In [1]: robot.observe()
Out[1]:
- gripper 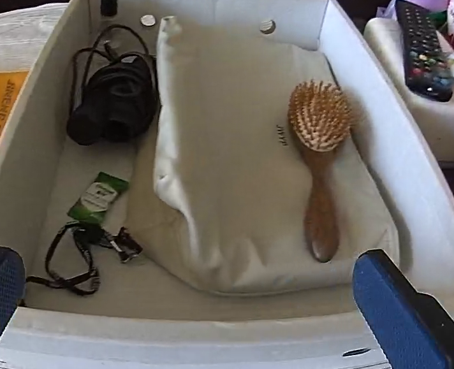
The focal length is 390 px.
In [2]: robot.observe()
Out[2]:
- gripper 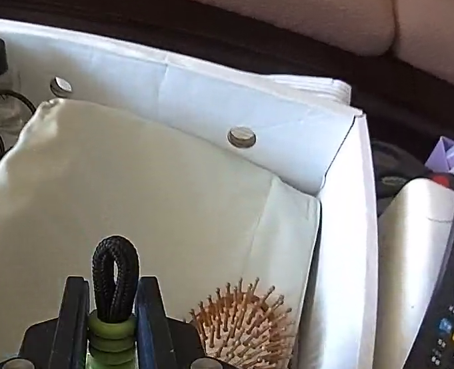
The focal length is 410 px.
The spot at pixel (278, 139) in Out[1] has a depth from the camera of 14.6 inches.
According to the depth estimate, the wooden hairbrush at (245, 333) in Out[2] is 8.3 inches from the camera.
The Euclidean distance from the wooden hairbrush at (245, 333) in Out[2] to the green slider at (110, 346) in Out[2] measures 4.6 inches.
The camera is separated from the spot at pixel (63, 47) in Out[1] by 13.4 inches.
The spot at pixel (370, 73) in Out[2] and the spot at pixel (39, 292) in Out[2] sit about 33.0 inches from each other.
